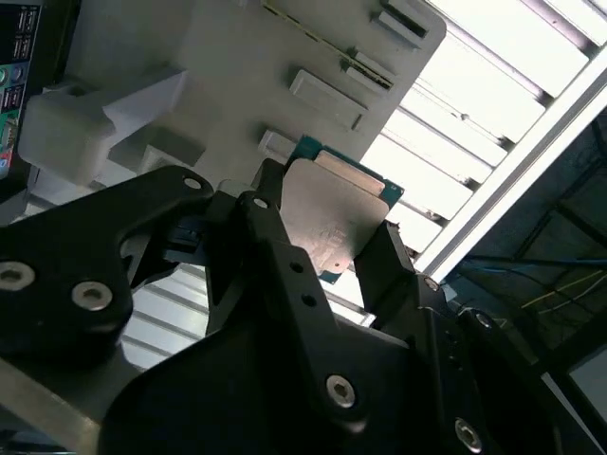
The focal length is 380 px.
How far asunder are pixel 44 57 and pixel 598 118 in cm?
132.3

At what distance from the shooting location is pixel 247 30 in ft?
0.81

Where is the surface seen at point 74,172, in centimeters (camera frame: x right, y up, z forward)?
(-9.2, 2.1, 15.1)

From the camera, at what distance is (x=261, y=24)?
0.25 m

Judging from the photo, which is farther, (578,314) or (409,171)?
(578,314)

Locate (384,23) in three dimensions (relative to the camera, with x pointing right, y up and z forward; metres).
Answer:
(0.050, 0.124, 0.228)

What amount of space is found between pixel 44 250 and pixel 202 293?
0.31 metres

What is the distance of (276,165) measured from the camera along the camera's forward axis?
14.0 cm

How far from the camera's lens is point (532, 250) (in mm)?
1272

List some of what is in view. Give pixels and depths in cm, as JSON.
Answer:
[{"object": "grey tray", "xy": [238, 57], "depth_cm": 25.6}, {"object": "cpu", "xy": [334, 213], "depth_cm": 14.2}]

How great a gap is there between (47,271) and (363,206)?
104 mm

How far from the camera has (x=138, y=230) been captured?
0.08 metres

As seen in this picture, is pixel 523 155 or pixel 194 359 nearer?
pixel 194 359

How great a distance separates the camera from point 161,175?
3.98 inches

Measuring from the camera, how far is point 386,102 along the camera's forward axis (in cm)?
27.0

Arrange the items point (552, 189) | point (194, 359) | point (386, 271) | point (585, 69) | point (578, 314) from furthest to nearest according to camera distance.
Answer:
1. point (578, 314)
2. point (552, 189)
3. point (585, 69)
4. point (386, 271)
5. point (194, 359)

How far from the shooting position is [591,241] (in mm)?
1256

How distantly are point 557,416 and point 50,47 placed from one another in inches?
12.63
